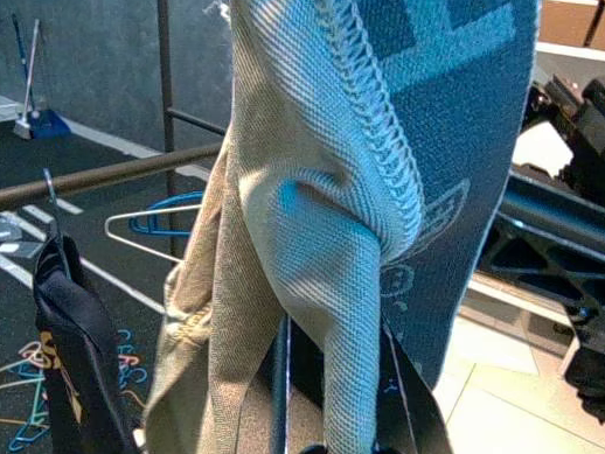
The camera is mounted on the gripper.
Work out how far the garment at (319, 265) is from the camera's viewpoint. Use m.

Looks like 0.068 m.

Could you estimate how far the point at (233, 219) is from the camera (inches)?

Maybe 3.6 in.

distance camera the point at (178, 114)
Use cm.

Maybe 85.7 cm.

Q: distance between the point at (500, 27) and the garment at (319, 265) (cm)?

Approximately 4.9 cm.

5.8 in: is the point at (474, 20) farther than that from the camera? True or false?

False

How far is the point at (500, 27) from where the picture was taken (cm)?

Approximately 7.7 cm.

